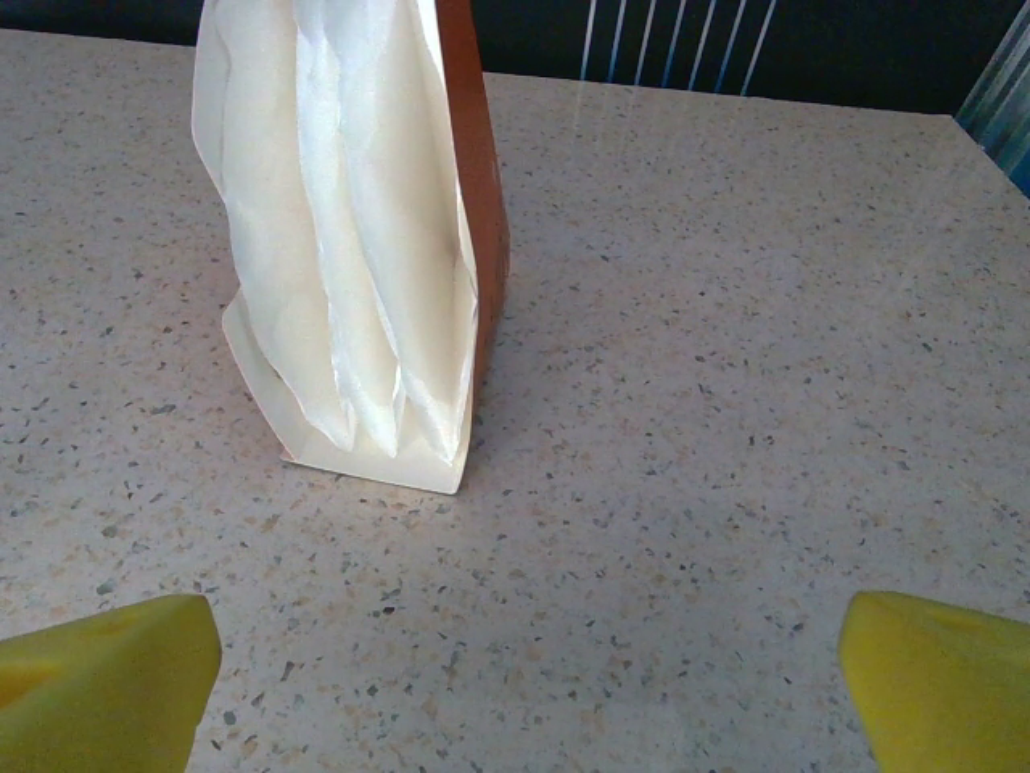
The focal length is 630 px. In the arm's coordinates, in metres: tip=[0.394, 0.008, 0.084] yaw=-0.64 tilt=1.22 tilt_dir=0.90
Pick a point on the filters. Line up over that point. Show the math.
Filters: pixel (338, 242)
Going straight down, the gripper lands at: (496, 756)
Gap right in the image ~ -0.045 m
Gap up in the image ~ 0.092 m
Image right, in the arm's axes = (cos(yaw), sin(yaw)) = (cos(-0.64), sin(-0.64)) = (0.802, -0.597)
Image up, in the arm's axes = (-sin(yaw), cos(yaw)) = (0.597, 0.802)
Move = gap right * image right + gap up * image up = -0.045 * (0.802, -0.597) + 0.092 * (0.597, 0.802) = (0.019, 0.101) m
Goal = tip + move = (0.394, 0.008) + (0.019, 0.101) = (0.413, 0.109) m
Length of the move = sqrt(0.019**2 + 0.101**2) = 0.103 m
Lined up to begin with (within 0.02 m)? 0.103 >= 0.02, so no
